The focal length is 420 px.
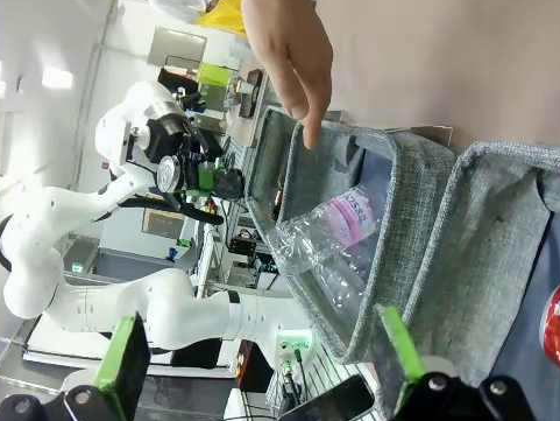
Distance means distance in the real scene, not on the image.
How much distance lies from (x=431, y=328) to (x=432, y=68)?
1.015 feet

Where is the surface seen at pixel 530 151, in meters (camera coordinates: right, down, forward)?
(0.144, -0.034, 0.212)

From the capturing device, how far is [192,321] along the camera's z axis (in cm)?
89.3

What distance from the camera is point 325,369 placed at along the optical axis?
35.24 inches

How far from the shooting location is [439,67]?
1.487 ft

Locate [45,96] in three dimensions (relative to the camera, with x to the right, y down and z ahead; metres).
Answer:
(-2.401, -1.192, 3.783)

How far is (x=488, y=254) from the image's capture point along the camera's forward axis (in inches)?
12.09

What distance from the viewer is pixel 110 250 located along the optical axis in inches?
218.39

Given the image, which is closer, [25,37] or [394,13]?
[394,13]

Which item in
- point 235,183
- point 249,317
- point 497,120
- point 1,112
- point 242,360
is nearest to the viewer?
point 497,120

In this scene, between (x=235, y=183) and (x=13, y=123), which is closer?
(x=235, y=183)

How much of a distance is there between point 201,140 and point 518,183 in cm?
48.2

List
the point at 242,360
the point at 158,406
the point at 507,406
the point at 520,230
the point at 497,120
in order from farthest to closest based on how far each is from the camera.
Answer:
the point at 158,406 > the point at 242,360 > the point at 497,120 > the point at 520,230 > the point at 507,406

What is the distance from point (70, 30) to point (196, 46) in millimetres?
2078

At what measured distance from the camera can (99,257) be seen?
552.0cm

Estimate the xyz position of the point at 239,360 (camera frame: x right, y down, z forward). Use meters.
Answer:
(-0.245, 0.937, 2.508)

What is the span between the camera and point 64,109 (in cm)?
442.0

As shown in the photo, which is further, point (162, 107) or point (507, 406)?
point (162, 107)

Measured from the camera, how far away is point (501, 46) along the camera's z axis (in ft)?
1.149

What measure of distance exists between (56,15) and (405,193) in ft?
14.430

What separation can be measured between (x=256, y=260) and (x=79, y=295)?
5.960 feet

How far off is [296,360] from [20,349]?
12.033 feet

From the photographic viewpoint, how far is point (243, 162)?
7.593 ft
